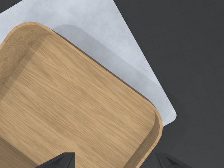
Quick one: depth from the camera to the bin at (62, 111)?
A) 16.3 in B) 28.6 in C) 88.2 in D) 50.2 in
A) 16.3 in
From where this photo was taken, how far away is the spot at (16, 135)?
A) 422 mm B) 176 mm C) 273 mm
A) 422 mm
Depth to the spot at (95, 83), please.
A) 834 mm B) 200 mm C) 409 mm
C) 409 mm
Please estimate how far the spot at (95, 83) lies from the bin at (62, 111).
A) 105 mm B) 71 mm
B) 71 mm
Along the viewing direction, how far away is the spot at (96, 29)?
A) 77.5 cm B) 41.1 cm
B) 41.1 cm
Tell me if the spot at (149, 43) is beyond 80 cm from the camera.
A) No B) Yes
A) No
